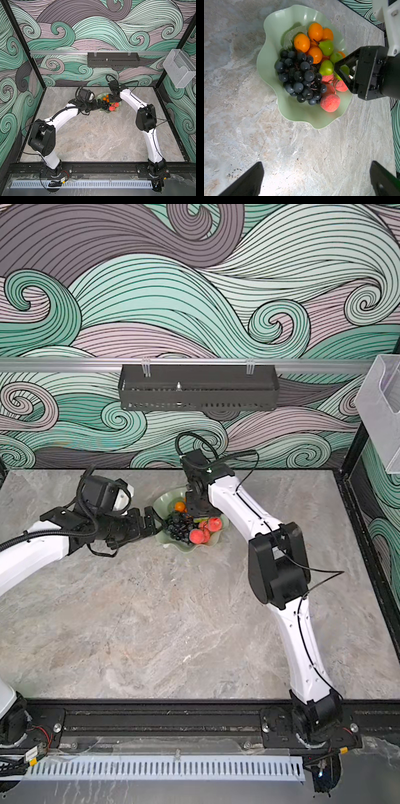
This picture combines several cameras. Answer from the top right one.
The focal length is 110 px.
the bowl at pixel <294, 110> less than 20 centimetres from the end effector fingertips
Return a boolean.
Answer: true
